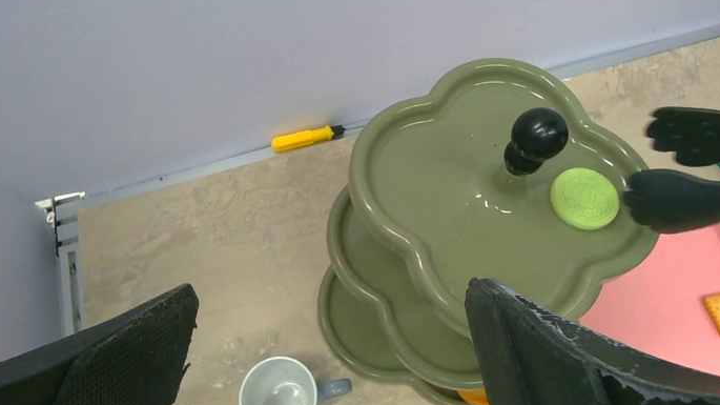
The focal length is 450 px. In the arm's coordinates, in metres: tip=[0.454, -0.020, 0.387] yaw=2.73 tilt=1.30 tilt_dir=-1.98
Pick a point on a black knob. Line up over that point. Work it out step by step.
Black knob: at (539, 135)
Where the gripper would land: (350, 389)
Gap right in the image ≈ 0.102 m
Gap up in the image ≈ 0.100 m
Image right, in the arm's axes = (cos(yaw), sin(yaw)) = (cos(2.73), sin(2.73)) = (-0.916, 0.400)
Image up, in the arm's axes = (-sin(yaw), cos(yaw)) = (-0.400, -0.916)
Move = gap right × image right + gap up × image up = 0.102 × (-0.916, 0.400) + 0.100 × (-0.400, -0.916) = (-0.133, -0.051) m
New position = tip + move = (0.454, -0.020) + (-0.133, -0.051) = (0.321, -0.071) m
Distance to move = √((-0.133)² + (-0.051)²) = 0.142 m
Lined up before the move (within 0.02 m)? 0.142 ≥ 0.02, so no
